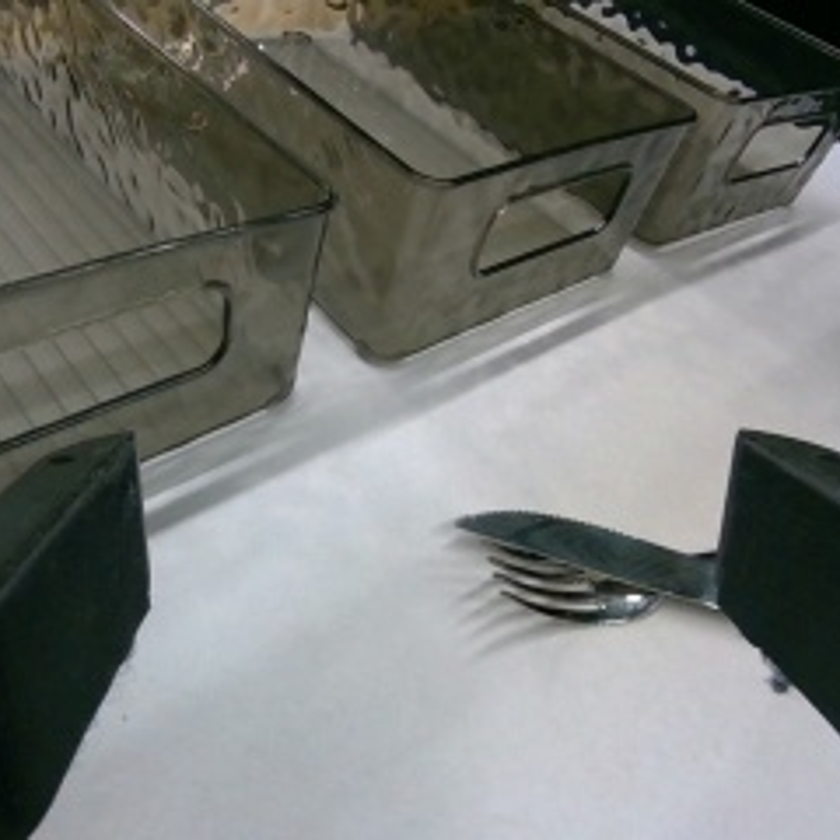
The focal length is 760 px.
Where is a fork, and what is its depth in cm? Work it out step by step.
Pixel: (568, 593)
Opposite edges: (495, 570), (641, 617)
Size in the image = sqrt((641 - 495)**2 + (617 - 570)**2) = 153 px
Real size ~ 4.5 cm
Distance from the camera = focal length * real size / size in the image = 760 * 4.5 / 153 = 22.4 cm
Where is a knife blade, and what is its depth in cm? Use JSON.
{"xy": [638, 565], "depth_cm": 22.8}
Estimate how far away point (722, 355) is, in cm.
32.6
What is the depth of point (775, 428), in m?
0.299
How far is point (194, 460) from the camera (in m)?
0.231
